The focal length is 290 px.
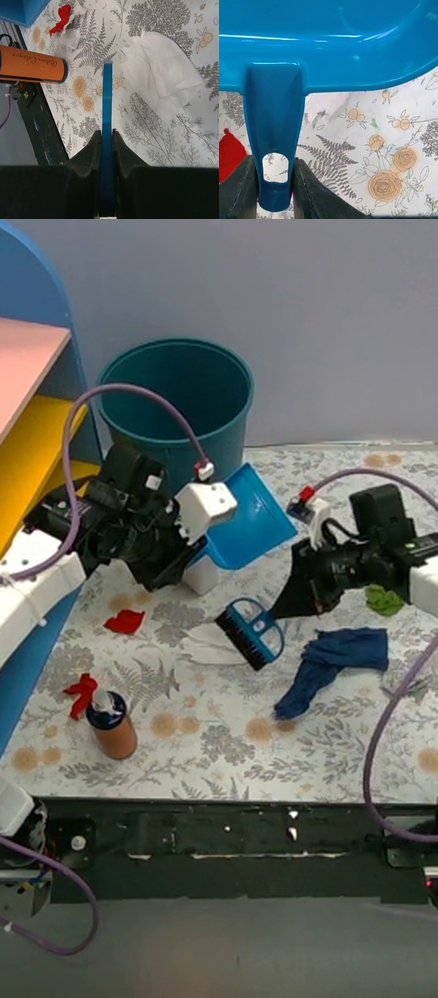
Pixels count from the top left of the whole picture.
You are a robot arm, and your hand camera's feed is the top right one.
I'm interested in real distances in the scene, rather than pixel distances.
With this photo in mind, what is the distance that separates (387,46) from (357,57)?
0.011m

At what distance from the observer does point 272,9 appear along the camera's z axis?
0.340ft

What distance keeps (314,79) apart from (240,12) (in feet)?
0.126

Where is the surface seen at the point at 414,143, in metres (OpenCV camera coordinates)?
(0.099, 0.040, 0.361)

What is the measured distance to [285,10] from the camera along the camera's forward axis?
0.105m

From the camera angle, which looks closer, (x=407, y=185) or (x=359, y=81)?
(x=359, y=81)

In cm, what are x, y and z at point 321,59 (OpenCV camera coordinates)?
(-0.3, -1.7, 10.2)

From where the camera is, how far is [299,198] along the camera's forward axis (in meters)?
0.089

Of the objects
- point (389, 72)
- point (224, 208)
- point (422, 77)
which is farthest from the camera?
point (422, 77)

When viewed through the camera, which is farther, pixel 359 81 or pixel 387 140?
pixel 387 140

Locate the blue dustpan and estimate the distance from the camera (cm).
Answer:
(270,15), 10.5 cm

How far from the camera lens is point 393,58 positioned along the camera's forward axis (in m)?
0.102

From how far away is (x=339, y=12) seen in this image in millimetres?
107

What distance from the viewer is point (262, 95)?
0.096 meters

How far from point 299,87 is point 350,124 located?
0.263 meters

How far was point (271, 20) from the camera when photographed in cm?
10.5

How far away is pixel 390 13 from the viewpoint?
108 mm

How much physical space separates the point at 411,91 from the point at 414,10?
255mm
